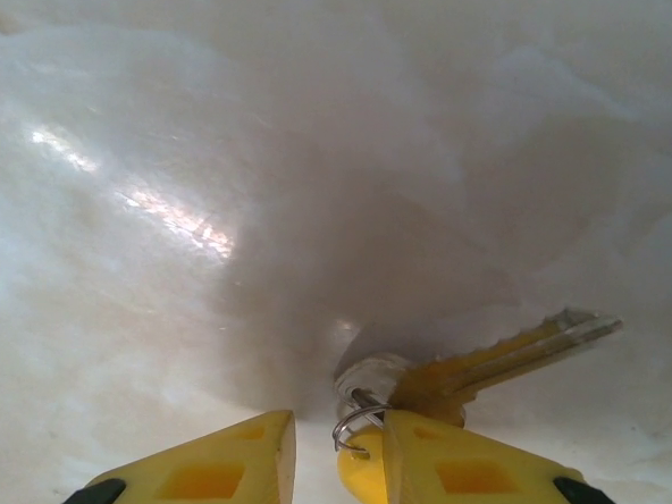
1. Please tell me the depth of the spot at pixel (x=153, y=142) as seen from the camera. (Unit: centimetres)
7.4 centimetres
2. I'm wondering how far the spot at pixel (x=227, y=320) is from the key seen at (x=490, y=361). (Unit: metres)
0.053 metres
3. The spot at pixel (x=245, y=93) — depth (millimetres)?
69 millimetres
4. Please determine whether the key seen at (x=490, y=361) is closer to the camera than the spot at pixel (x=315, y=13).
No
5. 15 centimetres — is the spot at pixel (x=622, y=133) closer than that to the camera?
Yes
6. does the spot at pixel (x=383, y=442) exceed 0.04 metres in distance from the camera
Yes
